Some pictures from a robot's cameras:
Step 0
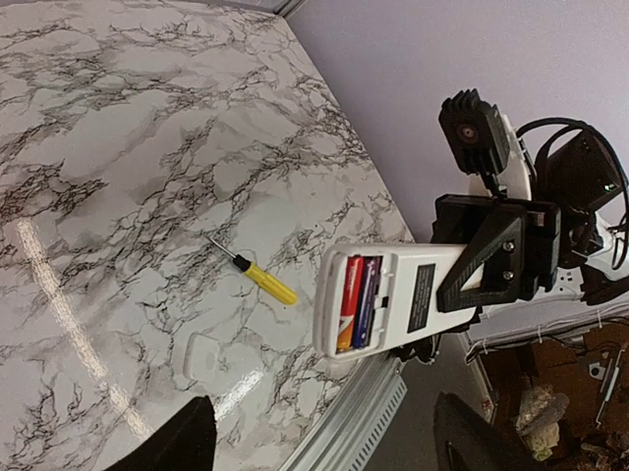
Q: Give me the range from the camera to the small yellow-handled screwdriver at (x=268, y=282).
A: Around 40.5 centimeters
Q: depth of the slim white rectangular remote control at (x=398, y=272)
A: Around 15.7 centimeters
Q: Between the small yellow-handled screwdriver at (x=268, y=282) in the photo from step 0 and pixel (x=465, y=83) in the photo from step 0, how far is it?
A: Around 56.1 centimeters
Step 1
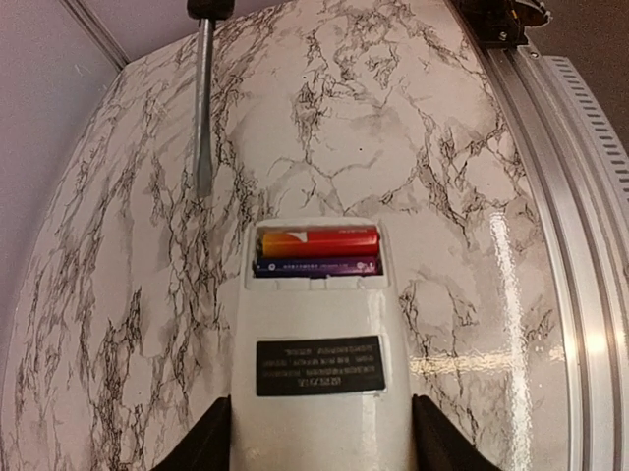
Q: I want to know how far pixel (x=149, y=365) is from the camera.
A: Around 27.3 centimeters
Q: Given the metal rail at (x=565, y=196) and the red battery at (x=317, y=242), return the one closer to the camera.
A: The red battery
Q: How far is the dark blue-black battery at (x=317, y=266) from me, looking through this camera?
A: Around 11.7 centimeters
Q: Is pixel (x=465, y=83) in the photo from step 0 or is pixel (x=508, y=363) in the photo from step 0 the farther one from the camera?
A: Pixel (x=508, y=363) in the photo from step 0
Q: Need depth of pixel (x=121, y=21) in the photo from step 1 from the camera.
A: Around 56.1 centimeters
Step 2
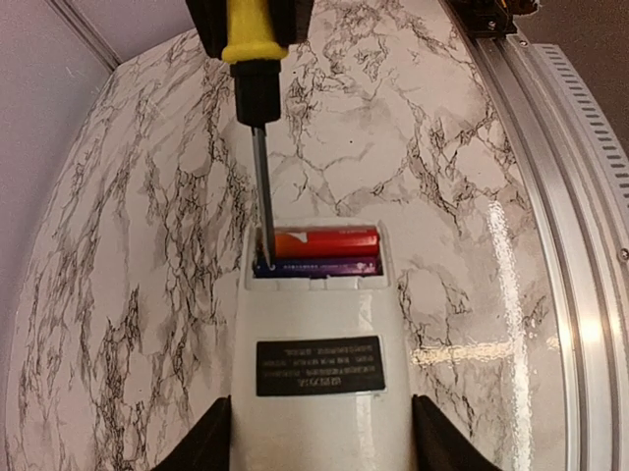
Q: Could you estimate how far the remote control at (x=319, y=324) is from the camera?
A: Around 9.9 centimeters
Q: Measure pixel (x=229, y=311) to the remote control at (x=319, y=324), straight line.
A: Around 19.5 centimeters
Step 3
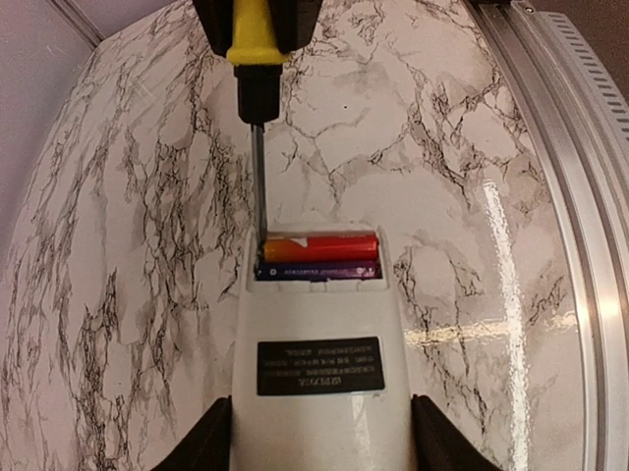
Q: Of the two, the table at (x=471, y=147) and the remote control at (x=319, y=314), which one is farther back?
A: The table
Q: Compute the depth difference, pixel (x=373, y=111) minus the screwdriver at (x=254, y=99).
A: Around 17.6 centimeters
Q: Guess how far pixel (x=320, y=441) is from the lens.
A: Around 7.8 centimeters
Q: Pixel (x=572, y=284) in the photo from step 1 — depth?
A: Around 20.3 centimeters
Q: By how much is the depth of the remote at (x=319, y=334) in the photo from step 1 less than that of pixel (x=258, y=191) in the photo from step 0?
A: 36.5 centimeters
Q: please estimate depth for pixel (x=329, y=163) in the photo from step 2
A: Around 30.8 centimeters
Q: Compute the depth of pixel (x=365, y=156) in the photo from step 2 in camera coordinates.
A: Around 29.9 centimeters
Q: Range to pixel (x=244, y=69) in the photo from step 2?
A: Around 7.8 centimeters
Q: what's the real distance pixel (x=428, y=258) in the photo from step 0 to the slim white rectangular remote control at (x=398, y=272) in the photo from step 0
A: Around 2.5 centimeters
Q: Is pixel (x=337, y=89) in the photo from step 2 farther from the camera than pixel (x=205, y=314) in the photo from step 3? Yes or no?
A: Yes
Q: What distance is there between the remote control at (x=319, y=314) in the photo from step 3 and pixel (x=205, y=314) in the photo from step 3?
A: Around 16.9 centimeters
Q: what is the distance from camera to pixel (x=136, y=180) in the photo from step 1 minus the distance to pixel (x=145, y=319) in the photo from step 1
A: Around 10.0 centimeters
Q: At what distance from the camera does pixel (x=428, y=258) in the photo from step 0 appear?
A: Around 17.0 centimeters
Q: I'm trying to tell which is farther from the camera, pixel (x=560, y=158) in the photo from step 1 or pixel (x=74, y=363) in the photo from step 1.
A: Pixel (x=74, y=363) in the photo from step 1
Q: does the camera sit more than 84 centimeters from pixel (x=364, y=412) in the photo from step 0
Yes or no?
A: No
